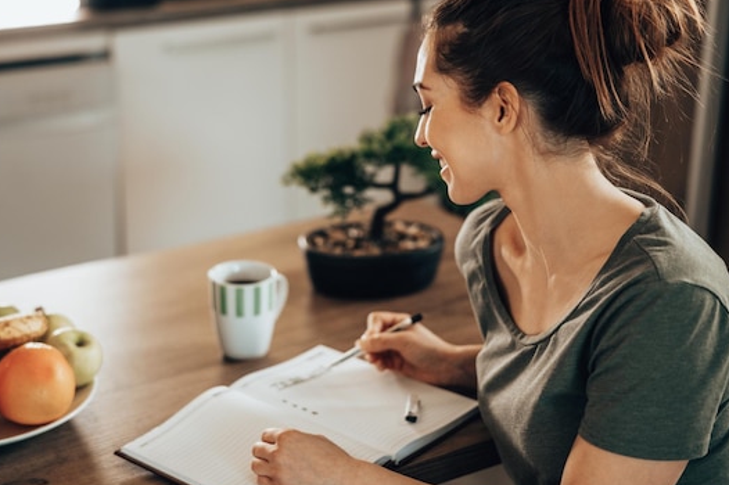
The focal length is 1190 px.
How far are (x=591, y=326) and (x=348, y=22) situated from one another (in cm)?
242

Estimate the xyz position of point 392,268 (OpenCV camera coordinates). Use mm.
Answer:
(43, 39, 1792)

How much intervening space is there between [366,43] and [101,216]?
0.97m

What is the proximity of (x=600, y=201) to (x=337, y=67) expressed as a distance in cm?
234

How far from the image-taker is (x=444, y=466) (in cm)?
139

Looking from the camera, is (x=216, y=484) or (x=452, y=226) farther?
(x=452, y=226)

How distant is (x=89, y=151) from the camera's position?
323 centimetres

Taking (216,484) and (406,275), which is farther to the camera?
(406,275)

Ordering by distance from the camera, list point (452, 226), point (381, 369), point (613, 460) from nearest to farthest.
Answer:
point (613, 460) < point (381, 369) < point (452, 226)

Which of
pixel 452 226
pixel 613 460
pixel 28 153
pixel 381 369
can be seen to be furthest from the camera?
pixel 28 153

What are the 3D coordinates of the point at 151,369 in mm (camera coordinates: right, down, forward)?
(-284, 169, 1578)

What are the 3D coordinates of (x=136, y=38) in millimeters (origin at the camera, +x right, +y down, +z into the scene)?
(-621, -557, 3220)

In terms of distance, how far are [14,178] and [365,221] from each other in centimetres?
147

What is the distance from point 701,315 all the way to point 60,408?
72 centimetres

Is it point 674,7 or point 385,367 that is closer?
point 674,7

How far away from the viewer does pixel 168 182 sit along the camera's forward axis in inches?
135

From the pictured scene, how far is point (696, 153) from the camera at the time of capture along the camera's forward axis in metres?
2.67

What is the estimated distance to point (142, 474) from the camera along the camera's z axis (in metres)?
1.32

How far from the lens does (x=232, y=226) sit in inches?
143

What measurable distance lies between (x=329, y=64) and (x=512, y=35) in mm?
2330

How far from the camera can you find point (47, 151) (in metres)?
3.17

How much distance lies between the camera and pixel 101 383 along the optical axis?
1535 millimetres

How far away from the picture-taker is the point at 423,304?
5.90 feet
